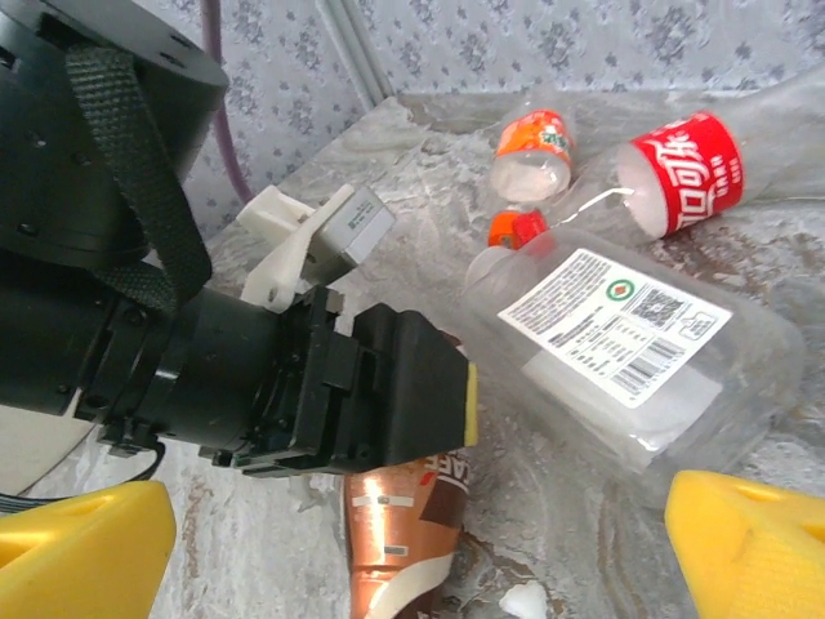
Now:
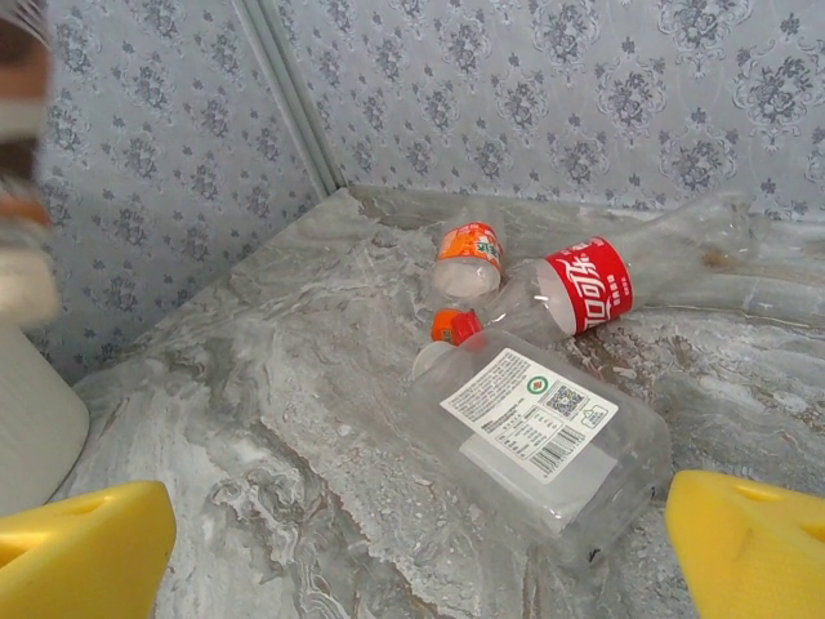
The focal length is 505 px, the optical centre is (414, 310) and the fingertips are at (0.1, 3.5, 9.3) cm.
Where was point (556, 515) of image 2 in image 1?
[646, 445]
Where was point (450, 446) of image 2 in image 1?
[510, 366]
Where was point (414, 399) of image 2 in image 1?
[467, 312]
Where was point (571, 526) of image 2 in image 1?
[665, 460]
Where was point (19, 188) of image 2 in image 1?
out of view
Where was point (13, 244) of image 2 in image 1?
out of view
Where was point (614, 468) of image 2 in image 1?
[721, 392]
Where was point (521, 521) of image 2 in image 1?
[597, 453]
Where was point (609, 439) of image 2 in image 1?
[710, 357]
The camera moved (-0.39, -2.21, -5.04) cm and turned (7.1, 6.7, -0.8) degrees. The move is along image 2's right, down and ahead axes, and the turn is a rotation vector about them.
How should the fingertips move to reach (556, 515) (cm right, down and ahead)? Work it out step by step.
In image 1: (646, 445)
Lens distortion: small
With the camera's turn undone = (646, 445) rotated by (-7.1, -6.7, 0.8) degrees = (583, 510)
Parallax in x = 583 − 556 = 27 px
Pixels from centre = 583 − 414 = 169 px
Depth = (focal length × move right − pixels from centre × move ahead) ÷ parallax = (505 × (-0.39) − 169 × (-5.04)) ÷ 27 = (-196.95 − (-851.76)) ÷ 27 = 654.81 ÷ 27 = 24.3 cm
Right of the camera ≈ 6.9 cm
Down from the camera ≈ 10.0 cm
Offset = (right, down, depth) − fingertips = (6.9, 10.0, 24.3) − (0.1, 3.5, 9.3) = (6.8, 6.5, 15.0) cm
Is that point where the fingertips would close? no
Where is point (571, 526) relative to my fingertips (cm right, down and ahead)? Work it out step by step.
In image 1: (665, 460)
Lens distortion: small
With the camera's turn undone = (665, 460) rotated by (-7.1, -6.7, 0.8) degrees = (602, 525)
Parallax in x = 602 − 571 = 31 px
Pixels from centre = 602 − 414 = 188 px
Depth = (focal length × move right − pixels from centre × move ahead) ÷ parallax = (505 × (-0.39) − 188 × (-5.04)) ÷ 31 = (-196.95 − (-947.52)) ÷ 31 = 750.57 ÷ 31 = 24.2 cm
Right of the camera ≈ 7.6 cm
Down from the camera ≈ 10.5 cm
Offset = (right, down, depth) − fingertips = (7.6, 10.5, 24.2) − (0.1, 3.5, 9.3) = (7.5, 7.0, 14.9) cm
Is that point where the fingertips would close? no
